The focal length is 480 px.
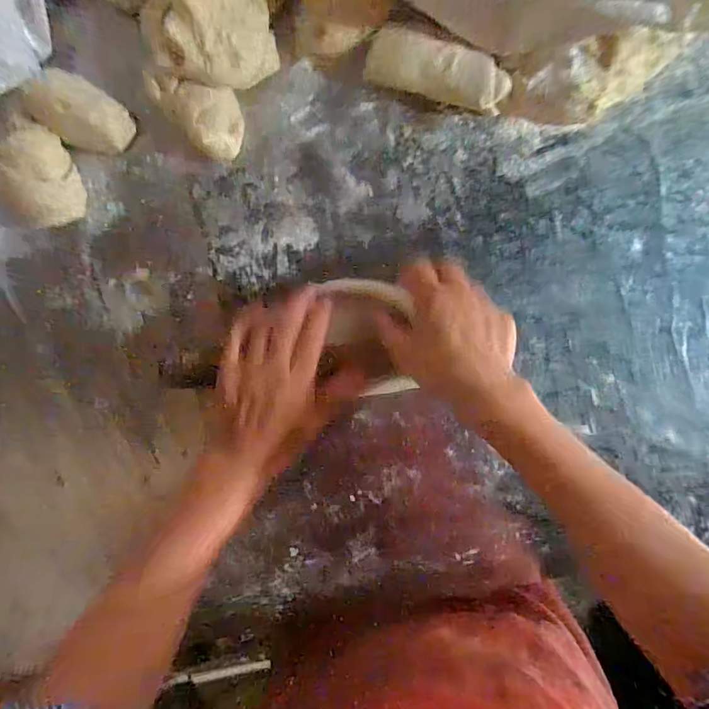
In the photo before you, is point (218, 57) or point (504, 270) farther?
point (504, 270)

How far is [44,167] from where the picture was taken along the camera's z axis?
395mm

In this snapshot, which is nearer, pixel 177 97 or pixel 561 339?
pixel 177 97

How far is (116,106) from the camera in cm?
39.6

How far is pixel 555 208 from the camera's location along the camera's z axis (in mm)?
409

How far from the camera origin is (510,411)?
32.0 centimetres

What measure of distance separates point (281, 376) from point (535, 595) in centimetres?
37.2

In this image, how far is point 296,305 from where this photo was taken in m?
0.396

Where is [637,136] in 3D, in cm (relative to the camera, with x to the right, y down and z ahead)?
(23.5, -18.1, 39.7)

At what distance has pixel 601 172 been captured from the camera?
1.321 feet

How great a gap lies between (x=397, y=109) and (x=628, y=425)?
13.44 inches

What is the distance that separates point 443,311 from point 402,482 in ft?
0.575

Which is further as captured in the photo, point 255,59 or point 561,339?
point 561,339

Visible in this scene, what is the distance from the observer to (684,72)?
0.388 meters

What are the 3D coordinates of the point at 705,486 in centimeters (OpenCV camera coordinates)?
(32.1, 12.1, 43.7)

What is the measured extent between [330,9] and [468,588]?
0.505 m

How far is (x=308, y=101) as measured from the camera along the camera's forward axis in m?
0.400

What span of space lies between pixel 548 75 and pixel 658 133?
11.5 cm

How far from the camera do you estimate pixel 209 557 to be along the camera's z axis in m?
0.343

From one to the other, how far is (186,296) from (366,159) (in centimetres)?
19.8

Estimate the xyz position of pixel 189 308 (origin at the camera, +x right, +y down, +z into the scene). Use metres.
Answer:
(-0.147, -0.041, 0.427)
